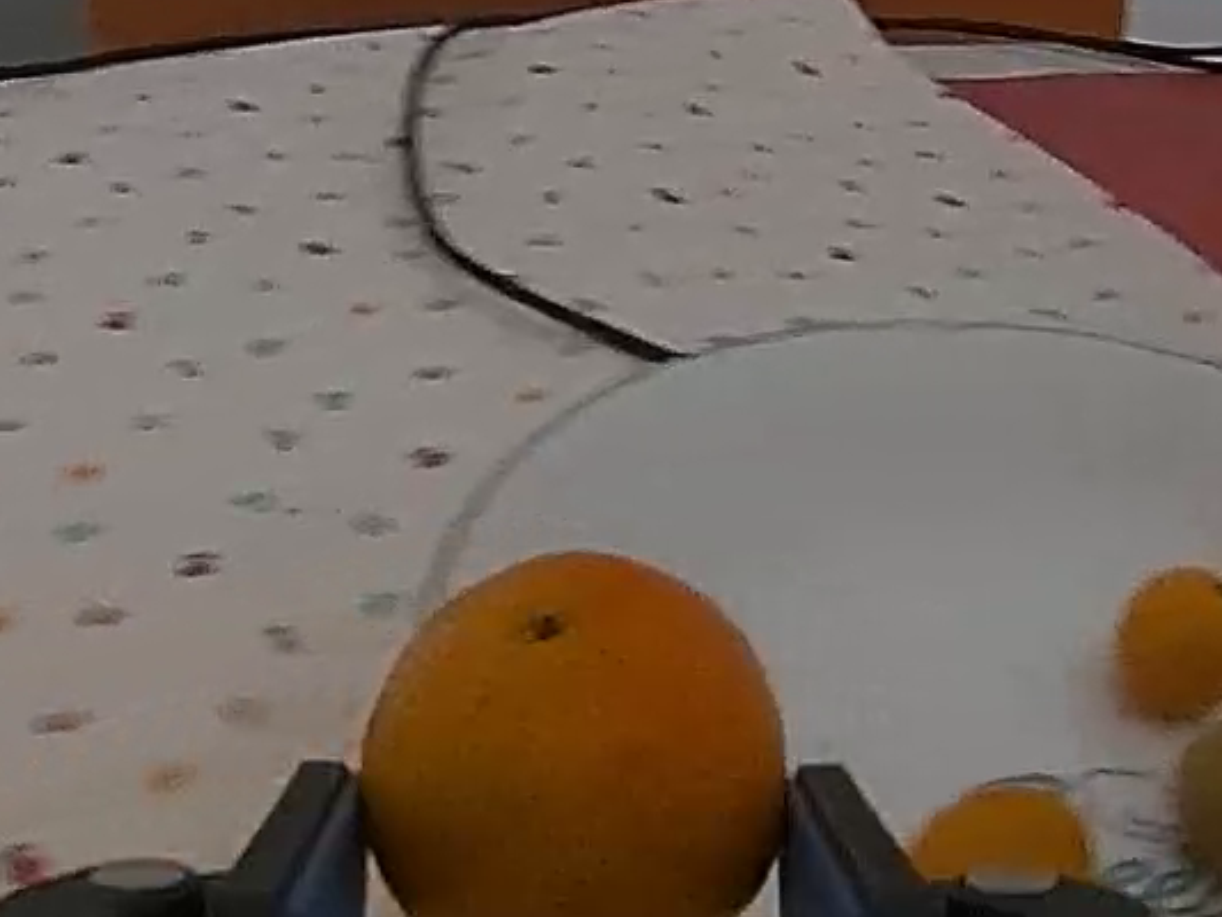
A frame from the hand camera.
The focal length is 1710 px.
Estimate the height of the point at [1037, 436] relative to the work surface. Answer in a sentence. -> It's 25 millimeters up.
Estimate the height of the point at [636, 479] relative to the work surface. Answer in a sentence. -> It's 32 millimeters up.
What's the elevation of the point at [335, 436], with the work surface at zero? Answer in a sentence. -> It's 0 millimeters up.
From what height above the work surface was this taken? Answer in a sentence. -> The camera is at 182 millimeters.
